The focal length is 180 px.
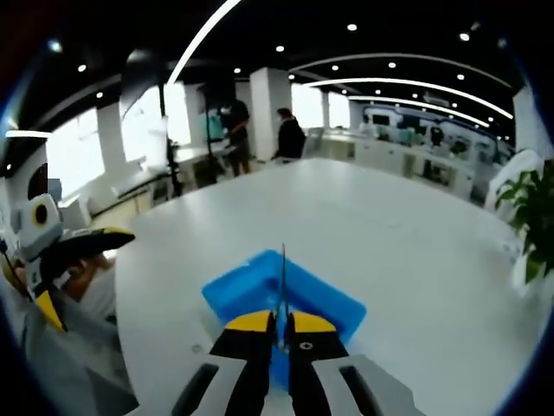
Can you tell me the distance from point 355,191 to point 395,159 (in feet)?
6.679

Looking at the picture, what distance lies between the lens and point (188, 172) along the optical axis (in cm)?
252.6

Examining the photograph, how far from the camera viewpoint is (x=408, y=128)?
139.47 inches

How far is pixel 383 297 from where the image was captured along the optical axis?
0.235 m

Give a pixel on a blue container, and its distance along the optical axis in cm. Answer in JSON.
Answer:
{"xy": [324, 303], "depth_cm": 22.1}

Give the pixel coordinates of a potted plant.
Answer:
(531, 217)

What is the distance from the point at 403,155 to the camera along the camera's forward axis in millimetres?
1901

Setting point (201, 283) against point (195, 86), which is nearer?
point (201, 283)

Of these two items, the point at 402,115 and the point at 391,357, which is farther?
the point at 402,115

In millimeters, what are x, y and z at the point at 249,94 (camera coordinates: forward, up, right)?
(3577, 3091, -695)

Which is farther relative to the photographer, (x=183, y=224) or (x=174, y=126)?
(x=174, y=126)

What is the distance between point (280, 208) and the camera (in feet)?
1.709

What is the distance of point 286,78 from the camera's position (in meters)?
3.110

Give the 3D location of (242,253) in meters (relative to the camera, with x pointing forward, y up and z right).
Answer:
(0.356, -0.061, -0.071)

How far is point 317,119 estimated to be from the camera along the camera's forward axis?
4.503 m

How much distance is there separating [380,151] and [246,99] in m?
3.272

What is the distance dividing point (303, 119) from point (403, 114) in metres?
2.866

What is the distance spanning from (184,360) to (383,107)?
5.949m

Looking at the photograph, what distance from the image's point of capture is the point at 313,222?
0.444 metres
